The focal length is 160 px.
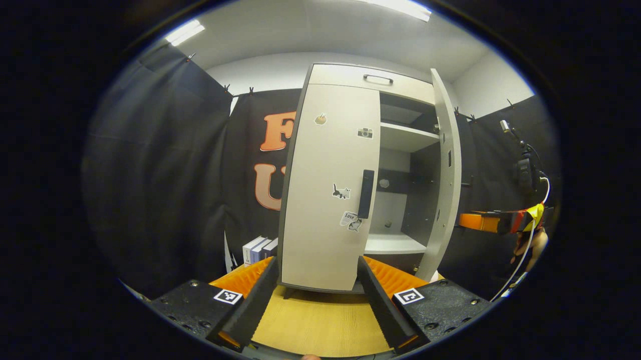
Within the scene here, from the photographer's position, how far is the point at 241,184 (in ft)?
3.327

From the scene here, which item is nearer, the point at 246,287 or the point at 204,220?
the point at 246,287

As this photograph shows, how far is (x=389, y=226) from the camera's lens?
732 mm

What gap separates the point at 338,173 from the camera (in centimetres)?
45.7

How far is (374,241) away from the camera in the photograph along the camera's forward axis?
0.541m

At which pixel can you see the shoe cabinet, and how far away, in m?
(370,80), 0.462 m

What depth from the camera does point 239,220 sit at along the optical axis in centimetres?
101.1

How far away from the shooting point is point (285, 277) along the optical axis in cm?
45.8

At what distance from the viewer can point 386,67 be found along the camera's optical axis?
1052 mm

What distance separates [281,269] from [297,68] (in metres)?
1.541

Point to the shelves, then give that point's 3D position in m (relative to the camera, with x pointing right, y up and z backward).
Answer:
(400, 137), at (0.314, 0.195, -0.538)

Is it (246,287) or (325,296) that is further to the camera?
(325,296)

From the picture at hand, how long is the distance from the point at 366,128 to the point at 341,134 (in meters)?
0.082

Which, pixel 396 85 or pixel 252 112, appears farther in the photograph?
pixel 252 112

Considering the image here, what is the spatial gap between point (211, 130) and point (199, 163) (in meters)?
0.277

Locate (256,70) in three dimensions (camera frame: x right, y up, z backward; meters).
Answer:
(-0.585, 1.183, -1.058)

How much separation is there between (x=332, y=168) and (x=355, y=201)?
12.7cm

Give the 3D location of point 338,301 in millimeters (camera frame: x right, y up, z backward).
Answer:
(79, -554, -475)

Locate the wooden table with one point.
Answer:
(321,324)

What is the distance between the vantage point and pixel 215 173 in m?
0.956
